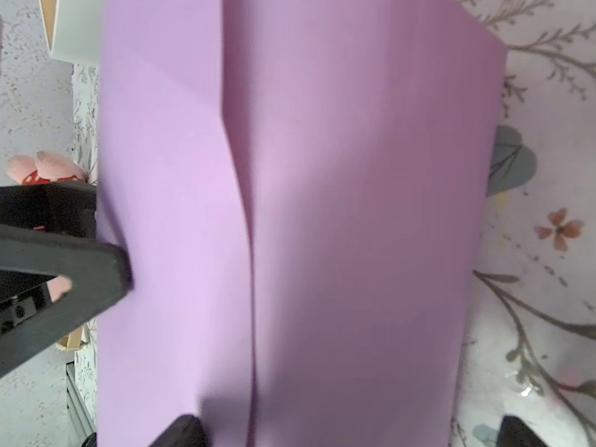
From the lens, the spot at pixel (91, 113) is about 52.3 centimeters away.
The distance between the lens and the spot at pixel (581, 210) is 9.0 centimeters.
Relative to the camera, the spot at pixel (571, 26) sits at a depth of 9.1 centimeters.
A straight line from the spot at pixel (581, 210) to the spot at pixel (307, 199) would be 7.5 centimeters long.
